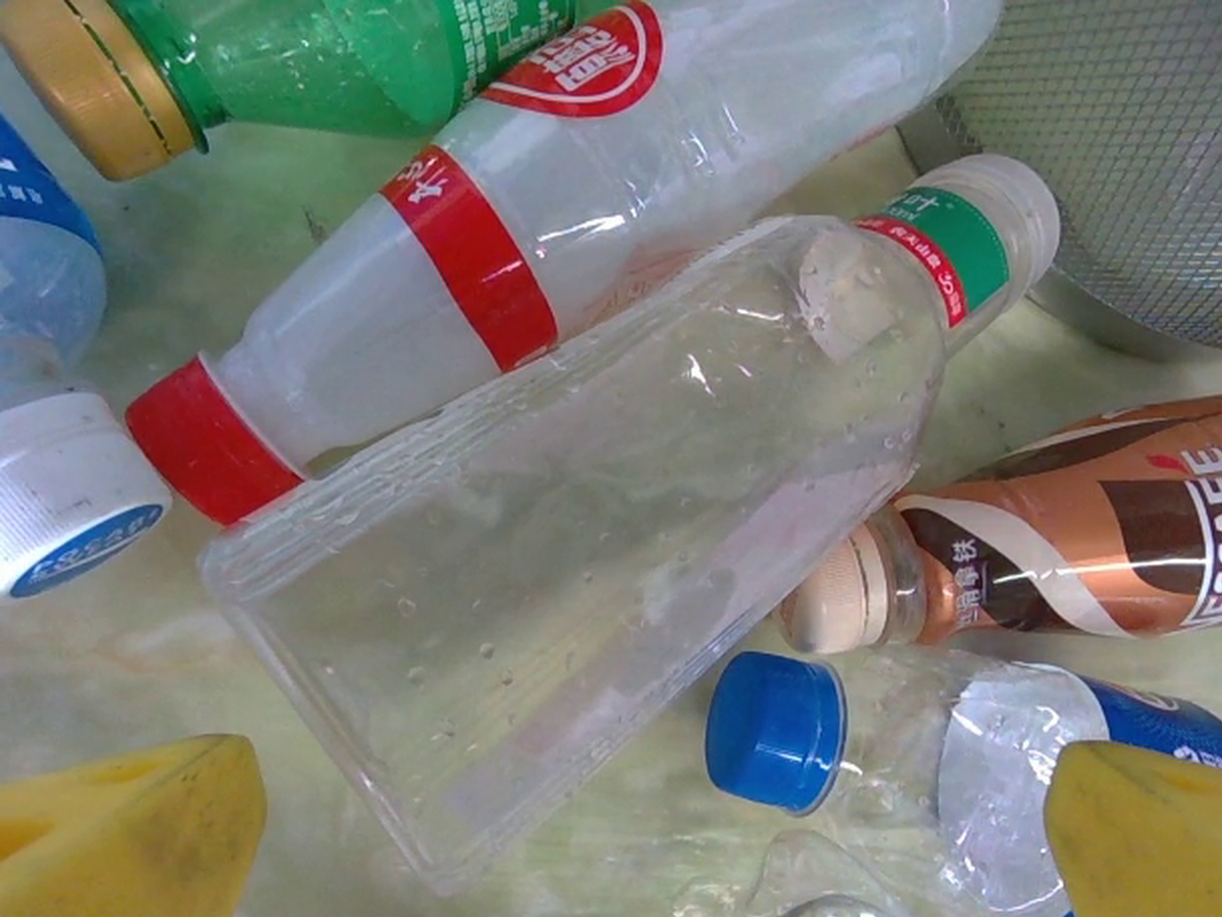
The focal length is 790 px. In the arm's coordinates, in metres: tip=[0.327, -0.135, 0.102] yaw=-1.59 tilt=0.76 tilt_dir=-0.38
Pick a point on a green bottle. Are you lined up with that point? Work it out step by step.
Green bottle: at (342, 51)
Going straight down, the gripper lands at: (609, 713)
Offset right in the picture ≈ -0.047 m
Offset up in the picture ≈ 0.115 m
Picture right, in the arm's axes = (cos(yaw), sin(yaw)) = (cos(-1.59), sin(-1.59)) = (-0.019, -1.000)
Picture up, in the arm's axes = (-sin(yaw), cos(yaw)) = (1.000, -0.019)
Move = offset right × picture right + offset up × picture up = -0.047 × (-0.019, -1.000) + 0.115 × (1.000, -0.019) = (0.116, 0.045) m
Goal = tip + move = (0.327, -0.135) + (0.116, 0.045) = (0.443, -0.090) m
Distance to move = √(0.116² + 0.045²) = 0.124 m
Lined up (within 0.02 m)? 0.124 ≥ 0.02, so no
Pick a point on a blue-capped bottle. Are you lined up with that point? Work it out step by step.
Blue-capped bottle: at (985, 745)
Going straight down, the gripper lands at: (609, 713)
Offset right in the picture ≈ 0.085 m
Offset up in the picture ≈ -0.010 m
Picture right, in the arm's axes = (cos(yaw), sin(yaw)) = (cos(-1.59), sin(-1.59)) = (-0.019, -1.000)
Picture up, in the arm's axes = (-sin(yaw), cos(yaw)) = (1.000, -0.019)
Move = offset right × picture right + offset up × picture up = 0.085 × (-0.019, -1.000) + (-0.010) × (1.000, -0.019) = (-0.012, -0.085) m
Goal = tip + move = (0.327, -0.135) + (-0.012, -0.085) = (0.315, -0.220) m
Distance to move = √((-0.012)² + (-0.085)²) = 0.086 m
Lined up (within 0.02 m)? 0.086 ≥ 0.02, so no
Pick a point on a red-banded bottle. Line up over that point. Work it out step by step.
Red-banded bottle: at (493, 252)
Going straight down, the gripper lands at: (609, 713)
Offset right in the picture ≈ -0.018 m
Offset up in the picture ≈ 0.079 m
Picture right, in the arm's axes = (cos(yaw), sin(yaw)) = (cos(-1.59), sin(-1.59)) = (-0.019, -1.000)
Picture up, in the arm's axes = (-sin(yaw), cos(yaw)) = (1.000, -0.019)
Move = offset right × picture right + offset up × picture up = -0.018 × (-0.019, -1.000) + 0.079 × (1.000, -0.019) = (0.079, 0.016) m
Goal = tip + move = (0.327, -0.135) + (0.079, 0.016) = (0.406, -0.119) m
Distance to move = √(0.079² + 0.016²) = 0.081 m
Lined up before the move (within 0.02 m)? 0.081 ≥ 0.02, so no
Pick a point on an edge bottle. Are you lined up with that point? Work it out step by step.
Edge bottle: at (61, 503)
Going straight down, the gripper lands at: (609, 713)
Offset right in the picture ≈ -0.080 m
Offset up in the picture ≈ 0.028 m
Picture right, in the arm's axes = (cos(yaw), sin(yaw)) = (cos(-1.59), sin(-1.59)) = (-0.019, -1.000)
Picture up, in the arm's axes = (-sin(yaw), cos(yaw)) = (1.000, -0.019)
Move = offset right × picture right + offset up × picture up = -0.080 × (-0.019, -1.000) + 0.028 × (1.000, -0.019) = (0.030, 0.079) m
Goal = tip + move = (0.327, -0.135) + (0.030, 0.079) = (0.357, -0.056) m
Distance to move = √(0.030² + 0.079²) = 0.085 m
Lined up (within 0.02 m)? 0.085 ≥ 0.02, so no
